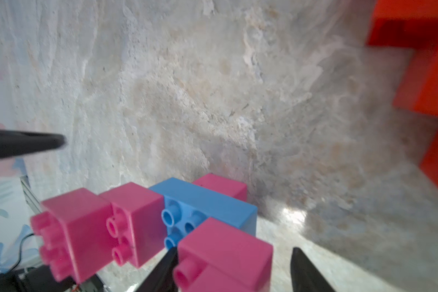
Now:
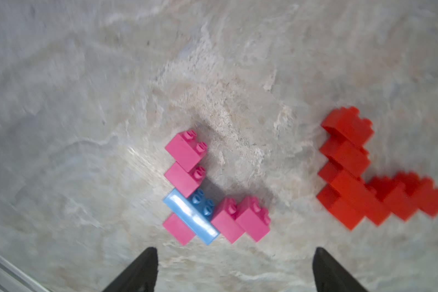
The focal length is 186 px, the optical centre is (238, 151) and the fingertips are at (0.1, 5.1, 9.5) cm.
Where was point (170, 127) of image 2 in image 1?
[147, 143]
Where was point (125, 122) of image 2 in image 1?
[121, 157]
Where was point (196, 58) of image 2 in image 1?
[132, 48]
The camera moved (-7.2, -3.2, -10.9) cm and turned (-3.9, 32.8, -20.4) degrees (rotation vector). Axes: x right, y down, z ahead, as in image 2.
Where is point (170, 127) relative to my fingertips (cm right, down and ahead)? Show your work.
Same point in image 1: (147, 143)
Lens distortion: small
Corrected for the turn = (147, 143) rotated by (3.9, -32.8, 20.4) degrees = (-47, 37)
Shift in x = -47 - 170 = -217 px
Pixels from centre = -47 - 238 = -285 px
Depth = (focal length × move right - pixels from centre × move ahead) / shift = (186 × (-7.2) - (-285) × (-10.9)) / (-217) = (-1339.2 - 3106.5) / (-217) = -4445.7 / (-217) = 20.5 cm
Right of the camera = (x - centre x) × depth / focal length = (170 - 238) × 20.5 / 186 = -7.5 cm
Down from the camera = (y - centre y) × depth / focal length = (127 - 151) × 20.5 / 186 = -2.6 cm
From the fingertips = (right, down, depth) - fingertips = (-7.5, -2.6, 20.5) - (0.1, 5.1, 9.5) = (-7.6, -7.7, 11.0) cm
Between the fingers? no
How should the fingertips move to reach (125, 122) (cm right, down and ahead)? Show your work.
Same point in image 1: (121, 157)
Lens distortion: small
Corrected for the turn = (121, 157) rotated by (3.9, -32.8, 20.4) degrees = (-143, 29)
Shift in x = -143 - 125 = -268 px
Pixels from centre = -143 - 238 = -381 px
Depth = (focal length × move right - pixels from centre × move ahead) / shift = (186 × (-7.2) - (-381) × (-10.9)) / (-268) = (-1339.2 - 4152.9) / (-268) = -5492.1 / (-268) = 20.5 cm
Right of the camera = (x - centre x) × depth / focal length = (125 - 238) × 20.5 / 186 = -12.5 cm
Down from the camera = (y - centre y) × depth / focal length = (122 - 151) × 20.5 / 186 = -3.2 cm
From the fingertips = (right, down, depth) - fingertips = (-12.5, -3.2, 20.5) - (0.1, 5.1, 9.5) = (-12.6, -8.3, 11.0) cm
Between the fingers? no
